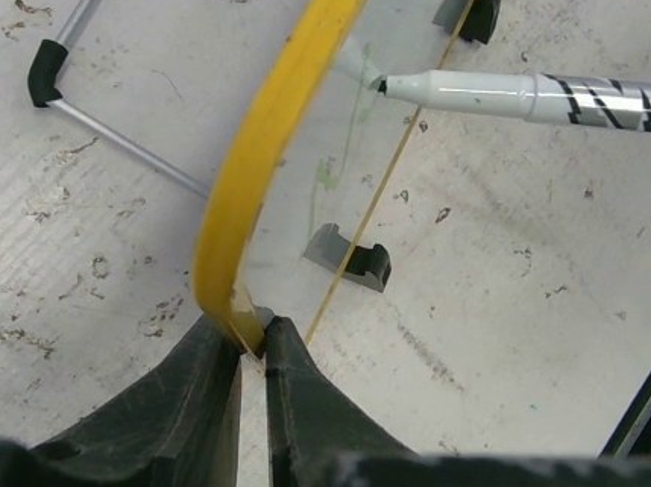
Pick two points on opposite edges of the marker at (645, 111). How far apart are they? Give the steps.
Real size ≈ 1.0 cm
Endpoints: (643, 131), (648, 82)
Apparent size = sqrt((648 - 643)^2 + (131 - 82)^2) = 49 px
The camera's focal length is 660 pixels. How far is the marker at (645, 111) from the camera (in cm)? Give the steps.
Distance from the camera = focal length * real size / apparent size = 660 * 1.0 / 49 = 13.5 cm
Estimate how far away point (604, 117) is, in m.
0.14
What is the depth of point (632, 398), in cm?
36.1
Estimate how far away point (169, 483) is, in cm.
6.9
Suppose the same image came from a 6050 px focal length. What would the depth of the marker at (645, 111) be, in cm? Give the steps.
Distance from the camera = focal length * real size / apparent size = 6050 * 1.0 / 49 = 123.5 cm
